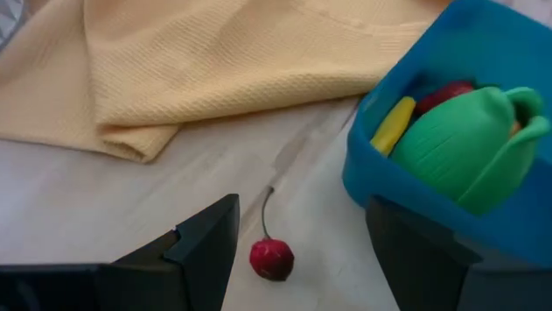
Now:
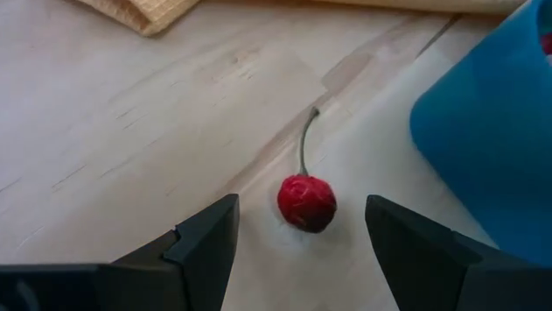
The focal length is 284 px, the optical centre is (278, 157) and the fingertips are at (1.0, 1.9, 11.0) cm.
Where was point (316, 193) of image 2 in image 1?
[274, 252]
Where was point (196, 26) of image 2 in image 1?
[178, 149]
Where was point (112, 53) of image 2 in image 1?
[123, 180]
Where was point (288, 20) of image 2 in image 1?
[241, 129]
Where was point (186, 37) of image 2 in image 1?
[172, 158]
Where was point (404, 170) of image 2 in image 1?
[348, 220]
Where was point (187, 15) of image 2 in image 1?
[170, 143]
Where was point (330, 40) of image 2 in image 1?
[274, 135]
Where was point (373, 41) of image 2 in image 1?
[304, 128]
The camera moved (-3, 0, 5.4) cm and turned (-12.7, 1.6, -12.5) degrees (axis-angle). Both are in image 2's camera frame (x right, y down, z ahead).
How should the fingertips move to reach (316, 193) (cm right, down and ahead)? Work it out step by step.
In image 1: (274, 252)
Lens distortion: small
Corrected for the turn = (274, 252) rotated by (12.7, -1.6, 12.5) degrees = (254, 183)
Shift in x = 254 - 316 = -62 px
Pixels from centre = 254 - 278 = -24 px
Depth = (focal length * move right - pixels from centre * move ahead) / shift = (284 * (-3) - (-24) * 5.4) / (-62) = (-852 - (-129.6)) / (-62) = -722.4 / (-62) = 11.7 cm
Right of the camera = (x - centre x) * depth / focal length = (316 - 278) * 11.7 / 284 = 1.6 cm
Down from the camera = (y - centre y) * depth / focal length = (193 - 157) * 11.7 / 284 = 1.5 cm
Offset = (right, down, depth) - fingertips = (1.6, 1.5, 11.7) - (1.0, 1.9, 11.0) = (0.6, -0.4, 0.7) cm
Between the fingers? maybe
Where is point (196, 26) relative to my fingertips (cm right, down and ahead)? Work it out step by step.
In image 1: (178, 149)
Lens distortion: small
Corrected for the turn = (178, 149) rotated by (12.7, -1.6, 12.5) degrees = (176, 61)
Shift in y = 61 - 26 = 35 px
Pixels from centre = 61 - 157 = -96 px
Depth = (focal length * move down - pixels from centre * move ahead) / shift = (284 * 0 - (-96) * 5.4) / 35 = (0 - (-518.4)) / 35 = 518.4 / 35 = 14.8 cm
Right of the camera = (x - centre x) * depth / focal length = (196 - 278) * 14.8 / 284 = -4.3 cm
Down from the camera = (y - centre y) * depth / focal length = (26 - 157) * 14.8 / 284 = -6.8 cm
Offset = (right, down, depth) - fingertips = (-4.3, -6.8, 14.8) - (1.0, 1.9, 11.0) = (-5.3, -8.7, 3.8) cm
Between the fingers? no
